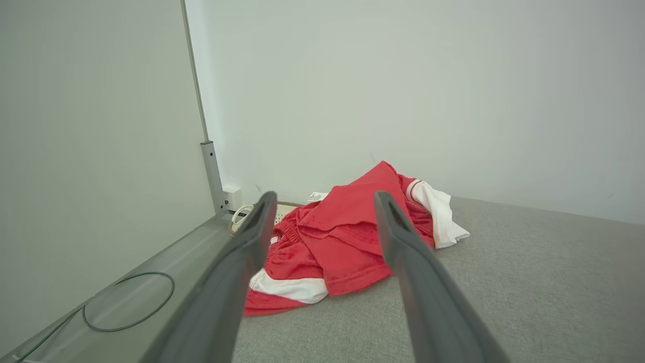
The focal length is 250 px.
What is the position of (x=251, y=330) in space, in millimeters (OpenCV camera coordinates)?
(-73, 166, 258)

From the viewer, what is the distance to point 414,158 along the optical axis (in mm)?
669

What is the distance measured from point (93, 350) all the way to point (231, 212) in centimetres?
55.3

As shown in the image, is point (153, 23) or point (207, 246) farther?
point (207, 246)

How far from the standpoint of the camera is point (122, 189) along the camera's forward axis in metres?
0.678

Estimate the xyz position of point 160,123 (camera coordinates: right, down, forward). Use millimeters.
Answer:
(-487, -156, 742)

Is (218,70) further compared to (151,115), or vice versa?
(218,70)

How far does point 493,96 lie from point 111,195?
999 millimetres

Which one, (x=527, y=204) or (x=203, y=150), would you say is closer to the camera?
(x=527, y=204)

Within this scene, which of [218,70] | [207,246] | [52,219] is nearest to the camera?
[52,219]

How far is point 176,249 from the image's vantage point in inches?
35.13

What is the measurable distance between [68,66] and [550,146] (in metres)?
1.110

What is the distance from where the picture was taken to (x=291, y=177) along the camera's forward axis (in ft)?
2.836

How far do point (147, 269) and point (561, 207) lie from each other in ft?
3.938

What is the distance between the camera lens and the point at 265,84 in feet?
2.600

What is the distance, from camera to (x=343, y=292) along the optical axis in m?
0.265

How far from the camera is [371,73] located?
2.132 ft

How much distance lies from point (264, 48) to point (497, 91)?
0.642m

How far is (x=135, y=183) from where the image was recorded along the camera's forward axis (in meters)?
0.706

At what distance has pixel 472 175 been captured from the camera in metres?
0.622

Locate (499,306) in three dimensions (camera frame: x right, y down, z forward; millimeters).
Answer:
(184, 136, 245)

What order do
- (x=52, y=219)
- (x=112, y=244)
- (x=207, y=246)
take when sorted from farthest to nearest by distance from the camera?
(x=207, y=246) → (x=112, y=244) → (x=52, y=219)

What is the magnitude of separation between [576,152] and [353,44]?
1.891 ft
